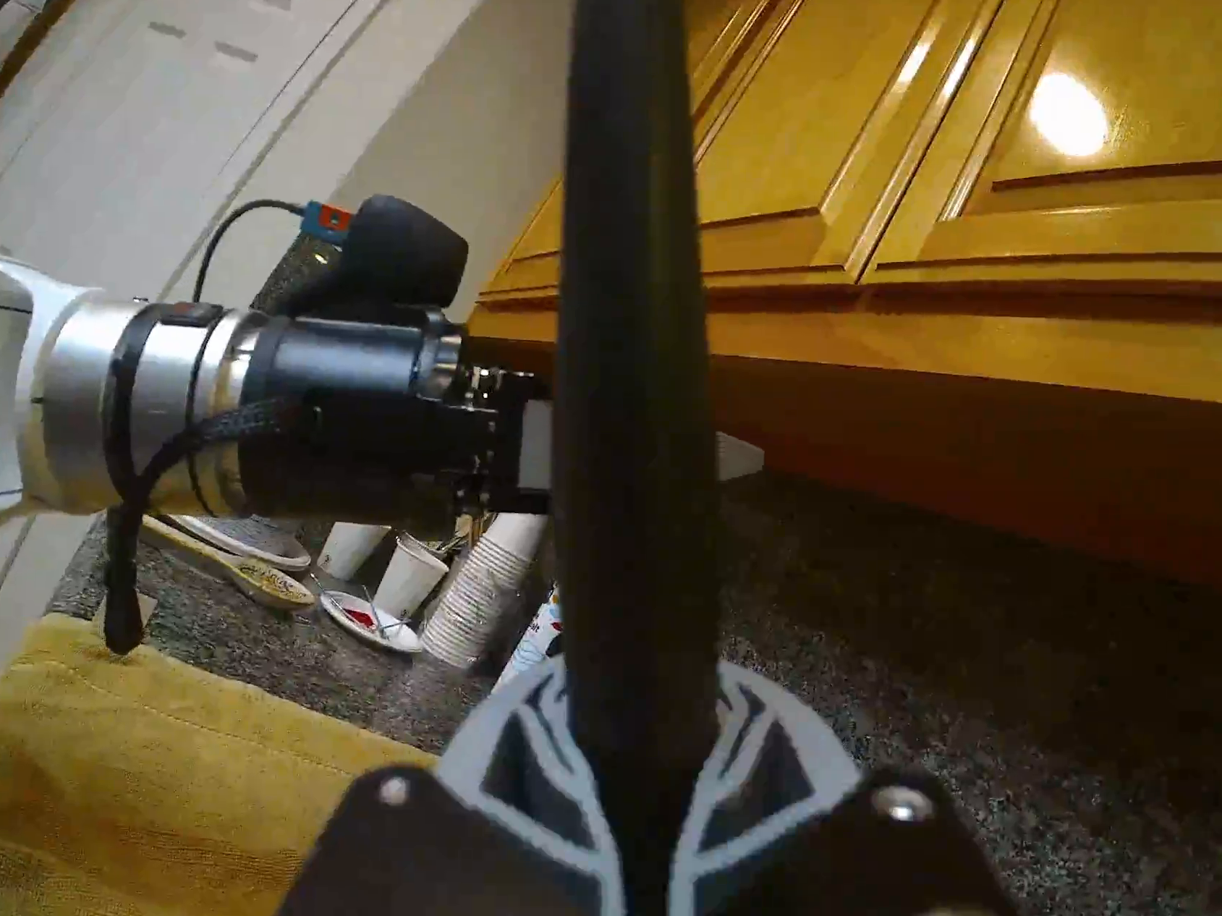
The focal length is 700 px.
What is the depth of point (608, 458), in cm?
8.1
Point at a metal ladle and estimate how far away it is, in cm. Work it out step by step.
Location: (628, 350)
Edges: (554, 439), (715, 430)
Apparent size = √((715 − 554)² + (439 − 430)²) = 161 px
Physical size ≈ 1.9 cm
Depth = focal length × physical size ÷ apparent size = 700 × 1.9 ÷ 161 = 8.3 cm
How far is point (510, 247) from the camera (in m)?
1.247
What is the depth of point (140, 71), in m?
1.250
